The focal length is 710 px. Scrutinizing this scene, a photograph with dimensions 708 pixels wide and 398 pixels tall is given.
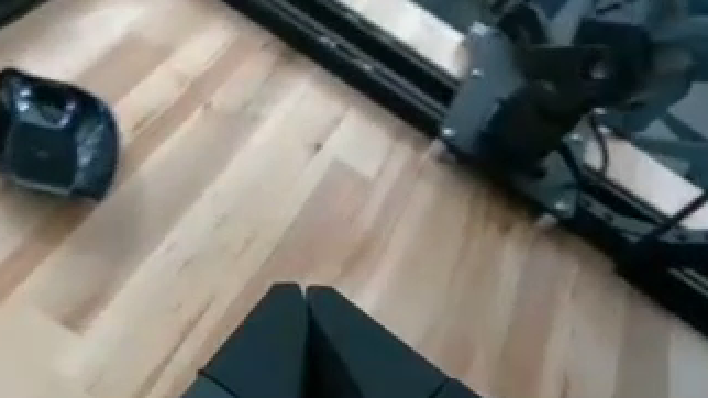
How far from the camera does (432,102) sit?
62.1cm

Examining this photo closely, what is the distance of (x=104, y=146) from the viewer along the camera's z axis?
1.355 ft

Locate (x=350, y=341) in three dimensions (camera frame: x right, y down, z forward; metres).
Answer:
(-0.001, 0.017, 0.085)

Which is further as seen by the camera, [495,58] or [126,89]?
[495,58]

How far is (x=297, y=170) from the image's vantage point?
51.7cm

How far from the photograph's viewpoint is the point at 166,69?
519mm

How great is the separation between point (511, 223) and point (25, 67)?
0.388 meters

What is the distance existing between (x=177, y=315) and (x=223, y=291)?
3.5cm

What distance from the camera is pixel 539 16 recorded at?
0.722 metres

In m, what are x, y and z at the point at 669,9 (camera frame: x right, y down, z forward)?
(0.213, -0.130, 0.522)

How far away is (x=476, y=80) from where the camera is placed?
2.165ft

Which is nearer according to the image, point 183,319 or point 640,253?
point 183,319

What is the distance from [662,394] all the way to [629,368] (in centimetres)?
2.9

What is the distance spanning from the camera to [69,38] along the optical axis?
1.612 ft

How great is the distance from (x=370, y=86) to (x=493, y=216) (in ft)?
0.481

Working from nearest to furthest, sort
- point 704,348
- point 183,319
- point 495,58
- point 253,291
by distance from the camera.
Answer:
point 183,319 → point 253,291 → point 704,348 → point 495,58

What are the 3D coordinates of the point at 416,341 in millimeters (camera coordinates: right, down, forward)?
(38, 92, 470)

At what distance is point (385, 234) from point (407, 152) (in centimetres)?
9.6

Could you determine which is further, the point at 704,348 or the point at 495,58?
the point at 495,58

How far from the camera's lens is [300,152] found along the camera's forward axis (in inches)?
20.87

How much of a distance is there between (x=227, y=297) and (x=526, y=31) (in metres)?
0.449

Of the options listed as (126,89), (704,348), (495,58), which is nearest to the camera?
(126,89)

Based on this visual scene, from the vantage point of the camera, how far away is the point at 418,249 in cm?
52.5
